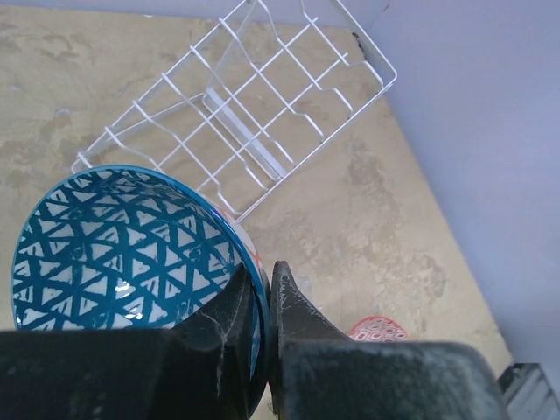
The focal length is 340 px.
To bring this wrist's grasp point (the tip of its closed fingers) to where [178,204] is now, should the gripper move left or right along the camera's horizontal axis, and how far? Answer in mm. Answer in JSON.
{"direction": "left", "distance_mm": 41}

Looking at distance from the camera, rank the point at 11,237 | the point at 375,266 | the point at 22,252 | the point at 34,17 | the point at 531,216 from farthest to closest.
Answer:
the point at 531,216 → the point at 375,266 → the point at 34,17 → the point at 11,237 → the point at 22,252

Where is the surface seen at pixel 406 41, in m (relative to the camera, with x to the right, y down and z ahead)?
(0.237, -0.334, 0.656)

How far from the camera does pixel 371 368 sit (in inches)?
1.22

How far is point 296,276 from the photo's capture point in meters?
0.44

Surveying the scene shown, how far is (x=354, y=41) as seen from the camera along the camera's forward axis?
0.69 m

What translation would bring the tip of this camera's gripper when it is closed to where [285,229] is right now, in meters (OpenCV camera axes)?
(0.010, -0.003, 0.309)

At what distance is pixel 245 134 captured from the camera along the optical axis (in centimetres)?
45.6

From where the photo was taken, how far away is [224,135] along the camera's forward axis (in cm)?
45.6

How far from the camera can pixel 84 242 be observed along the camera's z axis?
0.17 m

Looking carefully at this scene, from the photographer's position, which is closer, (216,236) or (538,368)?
(216,236)

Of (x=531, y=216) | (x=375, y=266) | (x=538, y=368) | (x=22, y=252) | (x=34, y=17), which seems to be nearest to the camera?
(x=22, y=252)

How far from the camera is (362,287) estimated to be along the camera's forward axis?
48.7 cm

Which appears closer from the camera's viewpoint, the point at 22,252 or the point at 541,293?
the point at 22,252

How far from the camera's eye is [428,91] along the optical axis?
0.64 metres

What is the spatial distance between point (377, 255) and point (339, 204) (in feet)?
0.32

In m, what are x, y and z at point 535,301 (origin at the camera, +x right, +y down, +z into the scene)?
(0.430, 0.151, 0.575)

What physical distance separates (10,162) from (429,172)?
2.143 ft

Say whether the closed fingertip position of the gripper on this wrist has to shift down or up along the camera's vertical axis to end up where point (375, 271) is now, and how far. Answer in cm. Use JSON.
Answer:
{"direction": "down", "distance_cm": 6.3}

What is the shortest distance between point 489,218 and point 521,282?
0.12 meters

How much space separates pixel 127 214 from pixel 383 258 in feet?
1.42

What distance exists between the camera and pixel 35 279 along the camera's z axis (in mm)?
155

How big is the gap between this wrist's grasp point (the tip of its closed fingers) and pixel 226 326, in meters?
0.07

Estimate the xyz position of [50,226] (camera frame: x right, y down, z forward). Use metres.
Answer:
(-0.107, 0.006, 0.154)

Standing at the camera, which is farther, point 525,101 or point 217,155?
point 525,101

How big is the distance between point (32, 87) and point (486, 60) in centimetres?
64.4

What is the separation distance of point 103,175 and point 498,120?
61.6cm
